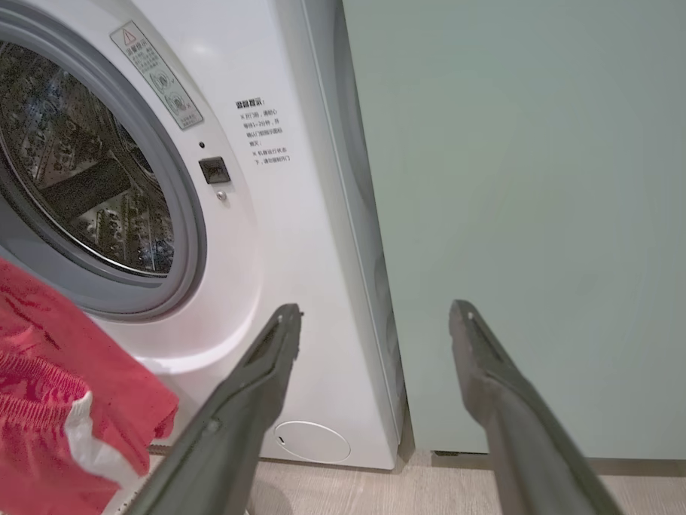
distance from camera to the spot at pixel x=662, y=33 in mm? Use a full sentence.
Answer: From the lens, the spot at pixel x=662, y=33 is about 193 millimetres away.
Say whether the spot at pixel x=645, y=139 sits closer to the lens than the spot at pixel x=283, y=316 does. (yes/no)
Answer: no
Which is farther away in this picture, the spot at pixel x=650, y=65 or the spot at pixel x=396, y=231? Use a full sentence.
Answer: Of the two, the spot at pixel x=650, y=65 and the spot at pixel x=396, y=231, the farther is the spot at pixel x=396, y=231.
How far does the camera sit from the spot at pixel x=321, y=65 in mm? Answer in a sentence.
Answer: The distance from the camera to the spot at pixel x=321, y=65 comes out to 253 millimetres.
